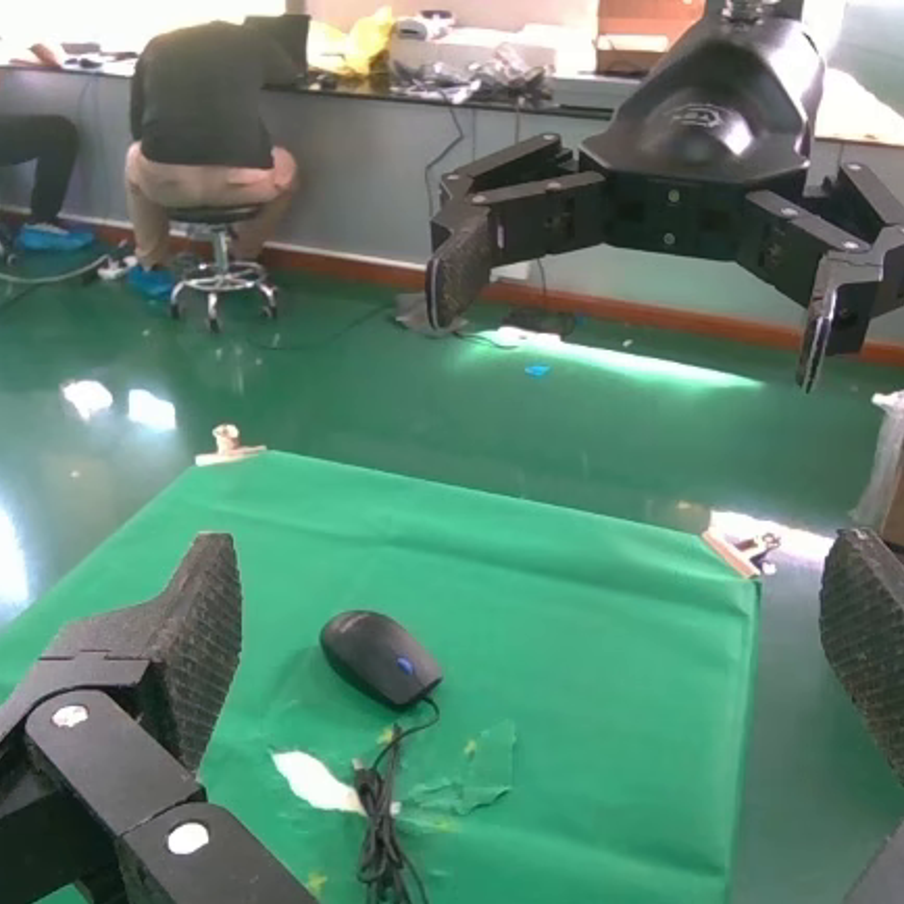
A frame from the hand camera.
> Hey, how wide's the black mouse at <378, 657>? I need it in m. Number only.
0.059
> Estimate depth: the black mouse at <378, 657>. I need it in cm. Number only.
67.9
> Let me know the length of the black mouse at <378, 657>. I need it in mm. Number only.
98
